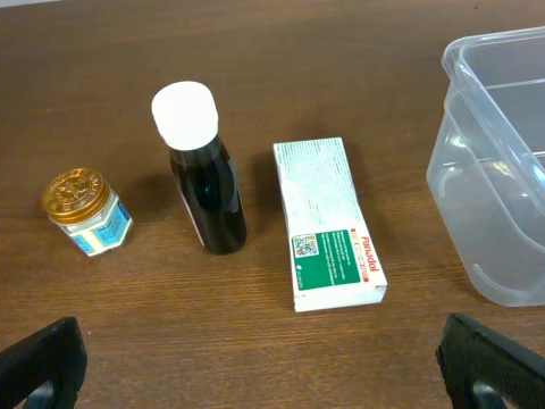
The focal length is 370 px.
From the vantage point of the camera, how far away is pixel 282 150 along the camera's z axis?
266mm

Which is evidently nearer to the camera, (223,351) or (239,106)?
(223,351)

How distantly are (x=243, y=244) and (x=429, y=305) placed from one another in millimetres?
122

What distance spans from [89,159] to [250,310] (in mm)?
204

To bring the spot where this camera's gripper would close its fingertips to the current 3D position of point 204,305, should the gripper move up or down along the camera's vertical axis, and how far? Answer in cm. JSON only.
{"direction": "down", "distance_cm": 2.9}

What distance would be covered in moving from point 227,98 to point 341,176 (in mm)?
167

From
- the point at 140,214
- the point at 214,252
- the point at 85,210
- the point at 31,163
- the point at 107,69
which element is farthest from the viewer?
the point at 107,69

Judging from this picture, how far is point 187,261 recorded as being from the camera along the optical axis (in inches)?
9.81

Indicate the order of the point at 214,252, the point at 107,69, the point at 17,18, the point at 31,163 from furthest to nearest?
1. the point at 17,18
2. the point at 107,69
3. the point at 31,163
4. the point at 214,252

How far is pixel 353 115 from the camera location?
1.074 feet

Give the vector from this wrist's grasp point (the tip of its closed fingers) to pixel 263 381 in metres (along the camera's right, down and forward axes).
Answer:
(-0.002, 0.062, 0.104)

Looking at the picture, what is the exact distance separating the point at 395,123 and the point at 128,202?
0.230m

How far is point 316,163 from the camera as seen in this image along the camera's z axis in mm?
255

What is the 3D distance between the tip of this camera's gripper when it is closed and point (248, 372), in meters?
0.123

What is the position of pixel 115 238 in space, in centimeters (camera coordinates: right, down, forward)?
(-10.7, 2.3, 24.9)

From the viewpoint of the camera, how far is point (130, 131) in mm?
340

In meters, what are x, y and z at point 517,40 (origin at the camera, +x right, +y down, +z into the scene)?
(0.143, -0.096, 0.216)

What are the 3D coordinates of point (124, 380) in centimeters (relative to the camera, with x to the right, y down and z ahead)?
(-8.4, 9.9, 20.5)

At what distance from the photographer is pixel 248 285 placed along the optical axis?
23.5 cm

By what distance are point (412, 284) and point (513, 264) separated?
56 millimetres

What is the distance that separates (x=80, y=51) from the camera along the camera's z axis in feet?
1.447

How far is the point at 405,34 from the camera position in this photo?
402 millimetres

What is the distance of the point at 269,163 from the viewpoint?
0.984 feet

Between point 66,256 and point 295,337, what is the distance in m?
0.172

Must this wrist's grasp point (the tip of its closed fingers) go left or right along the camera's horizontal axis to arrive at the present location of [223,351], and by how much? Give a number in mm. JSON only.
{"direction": "left", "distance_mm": 26}

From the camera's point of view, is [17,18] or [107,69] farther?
[17,18]

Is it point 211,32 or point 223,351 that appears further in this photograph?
point 211,32
